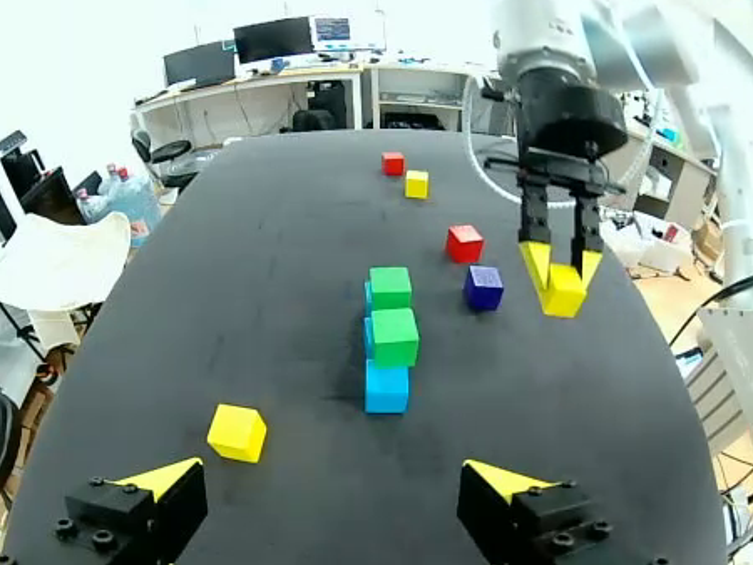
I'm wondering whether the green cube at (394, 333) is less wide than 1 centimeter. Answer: No
